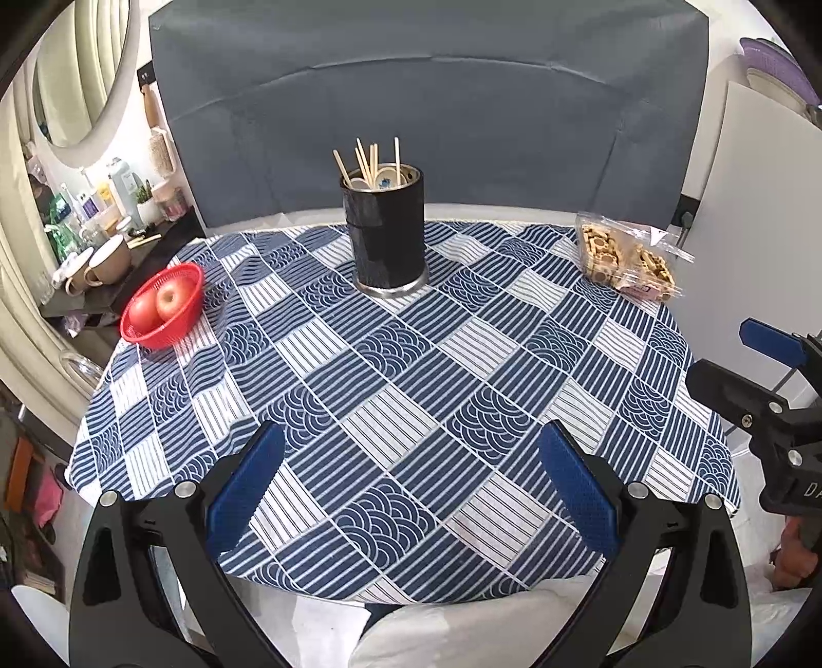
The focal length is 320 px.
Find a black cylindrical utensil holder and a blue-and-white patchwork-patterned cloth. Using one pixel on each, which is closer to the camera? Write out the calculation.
Black cylindrical utensil holder: pixel (386, 221), depth ~ 36.1 cm
Blue-and-white patchwork-patterned cloth: pixel (412, 488), depth ~ 27.5 cm
Depths: 27.5 < 36.1
Closer: blue-and-white patchwork-patterned cloth
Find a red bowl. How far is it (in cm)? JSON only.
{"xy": [172, 330], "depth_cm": 37.3}
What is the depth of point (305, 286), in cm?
47.1
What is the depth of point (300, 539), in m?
0.239
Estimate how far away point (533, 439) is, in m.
0.300
